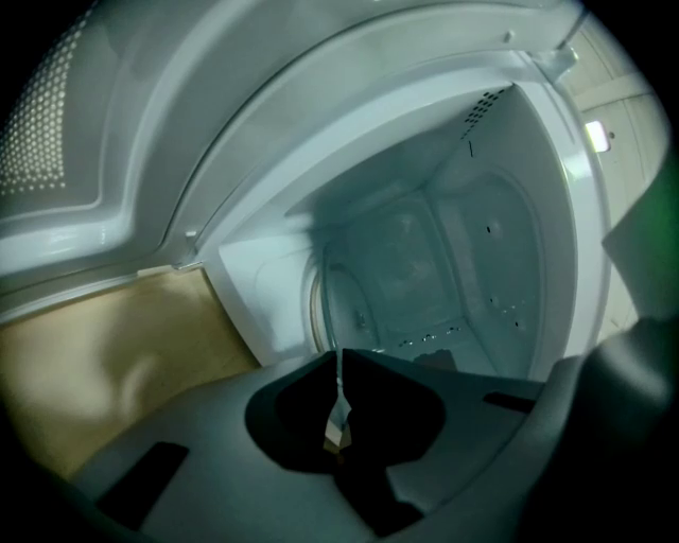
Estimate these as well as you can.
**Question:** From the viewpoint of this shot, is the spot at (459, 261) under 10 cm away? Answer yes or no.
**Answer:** No.

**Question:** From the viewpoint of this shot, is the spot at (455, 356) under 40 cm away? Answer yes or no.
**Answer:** Yes.

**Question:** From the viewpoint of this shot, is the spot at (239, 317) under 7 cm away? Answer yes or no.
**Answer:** No.

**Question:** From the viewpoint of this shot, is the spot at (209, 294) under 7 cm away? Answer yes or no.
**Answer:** No.

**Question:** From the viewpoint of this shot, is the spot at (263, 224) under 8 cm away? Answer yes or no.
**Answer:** No.

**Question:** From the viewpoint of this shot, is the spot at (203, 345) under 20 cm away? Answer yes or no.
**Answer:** Yes.

